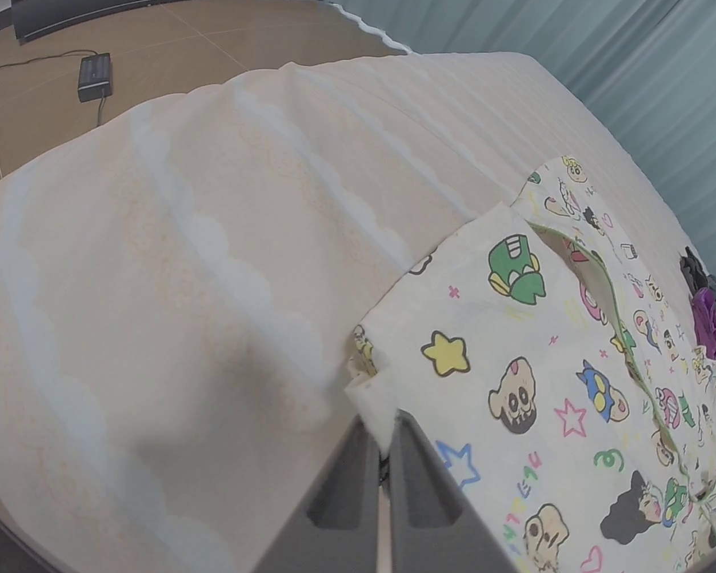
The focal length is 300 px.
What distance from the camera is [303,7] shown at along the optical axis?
1.25 meters

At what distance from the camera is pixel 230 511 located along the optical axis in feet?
0.27

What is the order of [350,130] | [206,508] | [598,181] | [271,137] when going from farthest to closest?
[598,181] > [350,130] > [271,137] > [206,508]

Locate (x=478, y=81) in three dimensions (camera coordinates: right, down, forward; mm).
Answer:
(179, -310, 364)

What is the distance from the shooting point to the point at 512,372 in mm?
125

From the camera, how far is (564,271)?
16.4cm

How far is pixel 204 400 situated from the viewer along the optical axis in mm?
94

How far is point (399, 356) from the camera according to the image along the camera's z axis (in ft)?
0.36

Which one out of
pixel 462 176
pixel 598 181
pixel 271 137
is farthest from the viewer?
pixel 598 181

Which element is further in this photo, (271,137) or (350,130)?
(350,130)

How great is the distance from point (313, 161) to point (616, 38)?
1.57 m

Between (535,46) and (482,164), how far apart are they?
55.63 inches

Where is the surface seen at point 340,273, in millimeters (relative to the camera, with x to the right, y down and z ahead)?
(-8, -6, 136)

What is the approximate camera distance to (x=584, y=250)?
183mm

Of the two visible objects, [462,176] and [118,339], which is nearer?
[118,339]

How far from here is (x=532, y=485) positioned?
0.11m

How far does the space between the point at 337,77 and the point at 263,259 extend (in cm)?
19.7

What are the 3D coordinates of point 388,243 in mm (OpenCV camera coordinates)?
(16, -23, 156)

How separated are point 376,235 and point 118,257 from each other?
0.12m

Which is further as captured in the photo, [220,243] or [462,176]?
[462,176]

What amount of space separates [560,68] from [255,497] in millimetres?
1671

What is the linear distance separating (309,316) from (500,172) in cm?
22.9

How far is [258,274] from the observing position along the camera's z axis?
121mm
